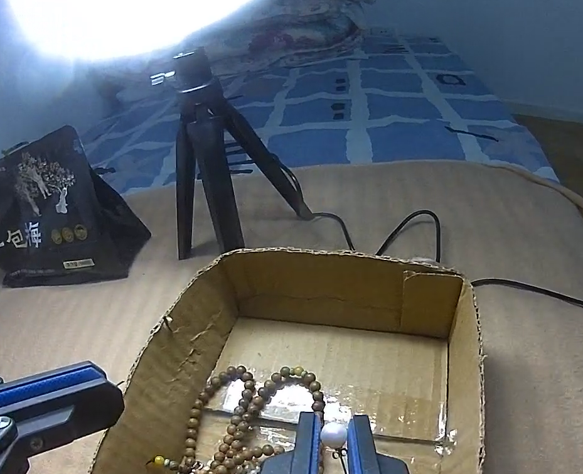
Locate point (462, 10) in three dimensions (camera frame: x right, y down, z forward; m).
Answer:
(0.595, -0.894, 1.174)

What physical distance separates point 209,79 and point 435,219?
224mm

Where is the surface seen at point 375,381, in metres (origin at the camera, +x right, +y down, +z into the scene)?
(0.051, 0.088, 0.220)

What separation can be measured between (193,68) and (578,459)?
1.139 feet

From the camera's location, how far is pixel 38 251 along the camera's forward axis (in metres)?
0.37

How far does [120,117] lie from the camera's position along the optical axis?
92.6cm

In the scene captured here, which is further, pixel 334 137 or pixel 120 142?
pixel 120 142

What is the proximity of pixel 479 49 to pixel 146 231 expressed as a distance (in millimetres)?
1422

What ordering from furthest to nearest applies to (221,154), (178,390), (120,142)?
1. (120,142)
2. (221,154)
3. (178,390)

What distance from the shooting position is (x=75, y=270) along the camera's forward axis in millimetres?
367

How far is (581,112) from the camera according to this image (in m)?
1.27

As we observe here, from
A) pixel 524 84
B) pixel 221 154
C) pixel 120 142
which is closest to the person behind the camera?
pixel 221 154

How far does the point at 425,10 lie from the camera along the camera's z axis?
1210 mm

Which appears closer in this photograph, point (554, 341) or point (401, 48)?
point (554, 341)

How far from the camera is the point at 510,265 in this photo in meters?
0.29

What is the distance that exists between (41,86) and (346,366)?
0.99 m

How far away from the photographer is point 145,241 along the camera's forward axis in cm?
40.2

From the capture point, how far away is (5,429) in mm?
82

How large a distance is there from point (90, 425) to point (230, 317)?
0.543 ft

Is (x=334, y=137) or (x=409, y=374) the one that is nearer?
(x=409, y=374)

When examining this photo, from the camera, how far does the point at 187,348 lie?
23.2 centimetres

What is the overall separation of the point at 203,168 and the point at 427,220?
0.670 ft

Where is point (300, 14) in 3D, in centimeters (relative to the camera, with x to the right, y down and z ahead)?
(0.9, -55.9, 84.4)
